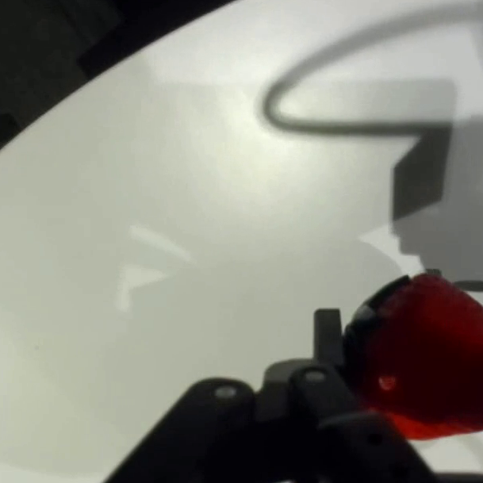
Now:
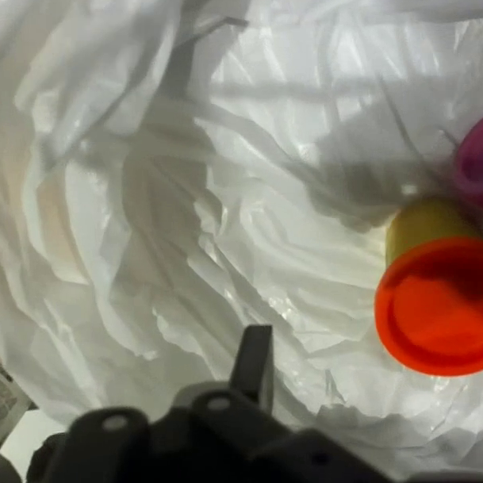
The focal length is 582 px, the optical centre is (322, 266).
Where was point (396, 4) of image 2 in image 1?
out of view
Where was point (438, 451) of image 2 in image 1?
out of view
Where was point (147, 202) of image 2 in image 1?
out of view
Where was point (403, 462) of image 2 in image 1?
out of view
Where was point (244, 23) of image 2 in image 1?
out of view
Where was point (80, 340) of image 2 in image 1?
out of view
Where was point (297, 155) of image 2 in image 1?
out of view
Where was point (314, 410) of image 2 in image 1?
out of view
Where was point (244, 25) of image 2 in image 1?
out of view
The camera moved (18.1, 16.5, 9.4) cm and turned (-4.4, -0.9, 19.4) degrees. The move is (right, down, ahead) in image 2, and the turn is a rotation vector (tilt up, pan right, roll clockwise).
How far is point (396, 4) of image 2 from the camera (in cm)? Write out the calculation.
Match in image 1: out of view, so can't triangulate
Depth: about 19.4 cm
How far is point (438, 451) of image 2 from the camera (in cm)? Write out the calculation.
Match in image 1: out of view, so can't triangulate
Depth: about 28.0 cm
